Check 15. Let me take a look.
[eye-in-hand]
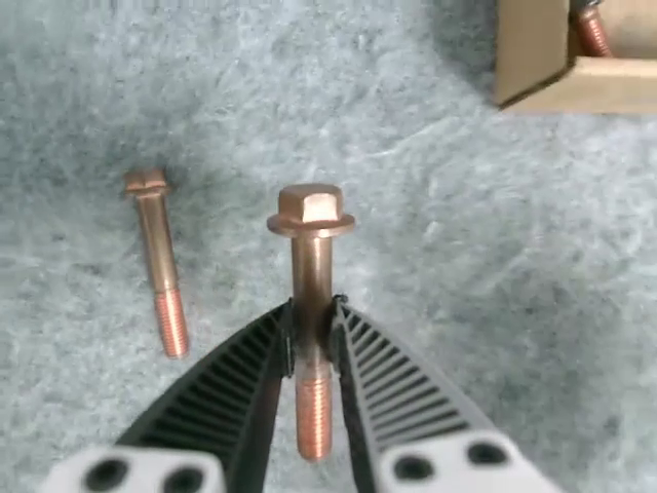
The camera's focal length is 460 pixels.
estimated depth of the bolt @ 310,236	106 millimeters.
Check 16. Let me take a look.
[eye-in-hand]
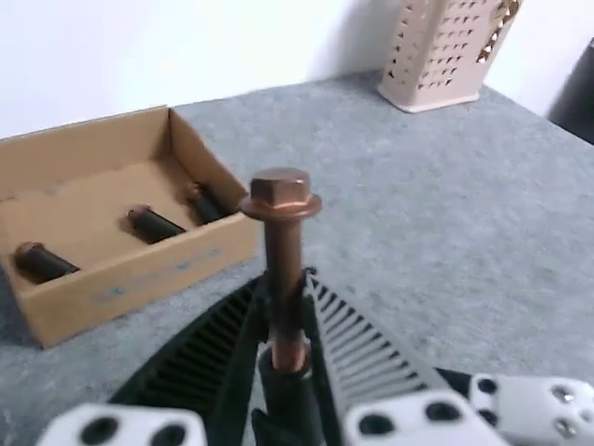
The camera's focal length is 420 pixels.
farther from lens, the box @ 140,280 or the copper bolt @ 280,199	The box.
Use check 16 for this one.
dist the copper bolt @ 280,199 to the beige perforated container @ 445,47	469 millimeters.
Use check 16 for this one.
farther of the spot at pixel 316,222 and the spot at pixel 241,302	The spot at pixel 316,222.
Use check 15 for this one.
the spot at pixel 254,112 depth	181 millimeters.
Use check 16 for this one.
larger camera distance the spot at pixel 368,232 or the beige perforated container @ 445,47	The beige perforated container @ 445,47.
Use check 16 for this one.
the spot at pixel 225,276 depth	309 millimeters.
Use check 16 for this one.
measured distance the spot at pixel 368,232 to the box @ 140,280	191 millimeters.
